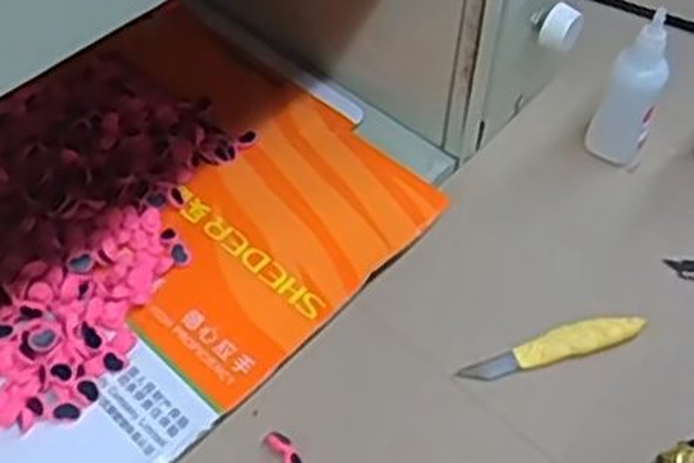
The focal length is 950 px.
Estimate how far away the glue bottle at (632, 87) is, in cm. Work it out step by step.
Edge pixels: (664, 9), (601, 160)
Physical size across the view: about 8.8 cm
Size in pixels = sqrt((664 - 601)^2 + (160 - 9)^2) = 164 px
Depth = focal length * physical size / size in pixels = 950 * 8.8 / 164 = 51.0 cm
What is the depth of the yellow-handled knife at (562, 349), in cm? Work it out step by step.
Edge pixels: (456, 372), (646, 320)
Physical size across the view: about 9.1 cm
Size in pixels = sqrt((646 - 456)^2 + (372 - 320)^2) = 197 px
Depth = focal length * physical size / size in pixels = 950 * 9.1 / 197 = 43.9 cm
